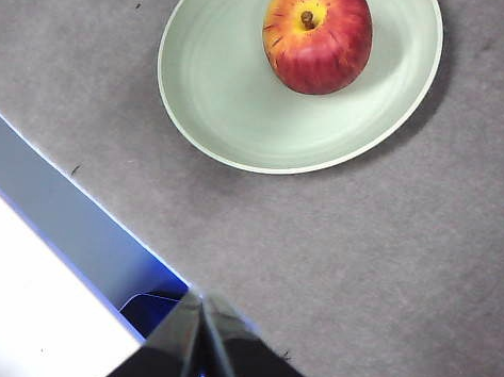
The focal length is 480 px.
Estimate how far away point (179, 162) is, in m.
0.366
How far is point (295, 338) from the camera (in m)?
0.305
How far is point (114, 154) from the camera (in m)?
0.383
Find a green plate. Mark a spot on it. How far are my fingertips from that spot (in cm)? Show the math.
Where the fingertips would meet: pixel (202, 302), depth ~ 13.4 cm
Green plate: pixel (221, 84), depth ~ 37.4 cm
Forward = object depth - fingertip depth = 37.4 - 13.4 = 24.0 cm
Right of the fingertips ~ 1.5 cm
Down from the fingertips ~ -12.4 cm
Total distance = sqrt(forward**2 + right**2 + down**2) = sqrt(24.0**2 + 1.5**2 + (-12.4)**2) = 27.1 cm
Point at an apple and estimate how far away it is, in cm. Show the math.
Position in the image: (316, 33)
Edge pixels: (263, 34), (371, 34)
Span in pixels = 371 - 263 = 108 px
Real span ~ 6.6 cm
Distance from the camera = focal length * real span / span in pixels = 480 * 6.6 / 108 = 29.3 cm
